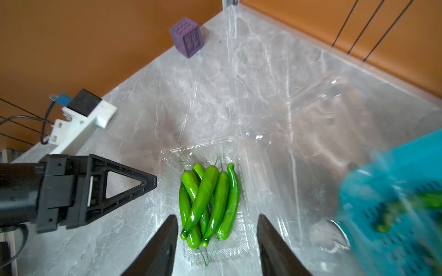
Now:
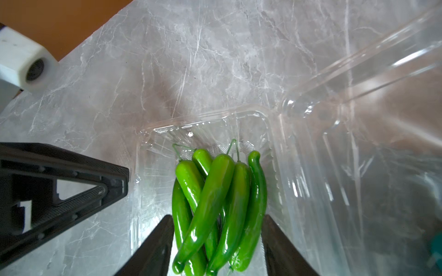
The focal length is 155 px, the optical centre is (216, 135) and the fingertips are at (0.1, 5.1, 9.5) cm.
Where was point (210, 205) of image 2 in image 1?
[203, 196]
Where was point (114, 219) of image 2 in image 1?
[135, 217]
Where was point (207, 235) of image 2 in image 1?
[201, 215]
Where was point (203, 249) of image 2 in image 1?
[199, 226]
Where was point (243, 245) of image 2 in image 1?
[224, 221]
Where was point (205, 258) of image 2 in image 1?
[200, 233]
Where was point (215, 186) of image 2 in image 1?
[207, 184]
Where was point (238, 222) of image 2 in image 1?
[221, 207]
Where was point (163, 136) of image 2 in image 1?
[175, 154]
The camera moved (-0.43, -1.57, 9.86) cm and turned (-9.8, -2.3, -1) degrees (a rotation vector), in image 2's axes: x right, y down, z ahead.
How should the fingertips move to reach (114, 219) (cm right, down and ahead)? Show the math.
In image 1: (135, 217)
Lens distortion: small
Corrected for the turn = (135, 217) rotated by (9.8, 2.3, 1) degrees = (147, 183)
Shift in y = 183 - 219 = -36 px
Pixels from centre = 183 - 135 = 48 px
Depth = (focal length * move down - pixels from centre * move ahead) / shift = (155 * (-1.57) - 48 * 9.86) / (-36) = (-243.35 - 473.28) / (-36) = -716.63 / (-36) = 19.9 cm
Right of the camera ≈ -13.1 cm
Down from the camera ≈ 10.2 cm
From the fingertips = (right, down, depth) - fingertips = (-13.1, 10.2, 19.9) - (0.1, 5.1, 9.5) = (-13.2, 5.1, 10.4) cm
Between the fingers? no
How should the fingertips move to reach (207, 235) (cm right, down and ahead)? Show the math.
In image 1: (201, 215)
Lens distortion: small
Corrected for the turn = (201, 215) rotated by (9.8, 2.3, 1) degrees = (207, 183)
Shift in y = 183 - 235 = -52 px
Pixels from centre = 183 - 135 = 48 px
Depth = (focal length * move down - pixels from centre * move ahead) / shift = (155 * (-1.57) - 48 * 9.86) / (-52) = (-243.35 - 473.28) / (-52) = -716.63 / (-52) = 13.8 cm
Right of the camera ≈ -0.8 cm
Down from the camera ≈ 8.3 cm
From the fingertips = (right, down, depth) - fingertips = (-0.8, 8.3, 13.8) - (0.1, 5.1, 9.5) = (-0.9, 3.2, 4.3) cm
Between the fingers? no
